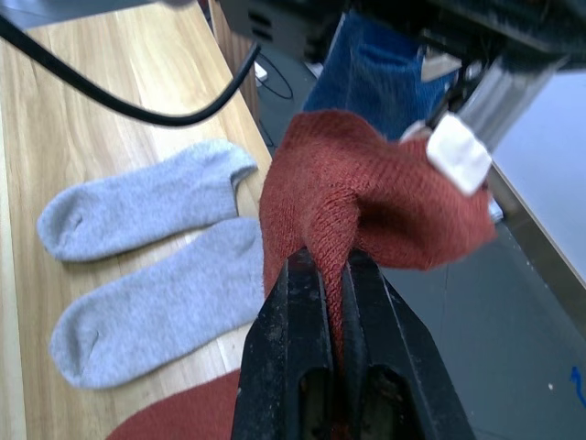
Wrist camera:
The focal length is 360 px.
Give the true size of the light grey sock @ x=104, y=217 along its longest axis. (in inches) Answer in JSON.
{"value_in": 7.2}
